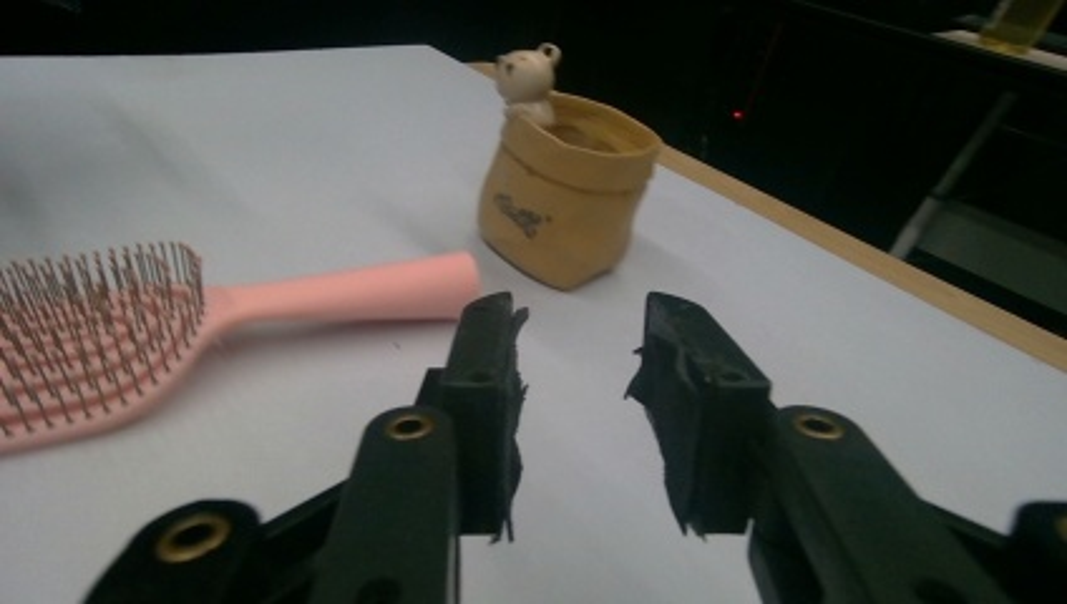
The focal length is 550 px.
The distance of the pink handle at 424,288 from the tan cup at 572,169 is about 84 mm.
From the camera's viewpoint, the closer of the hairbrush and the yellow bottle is the hairbrush.
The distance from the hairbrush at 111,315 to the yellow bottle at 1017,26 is 1310 mm.
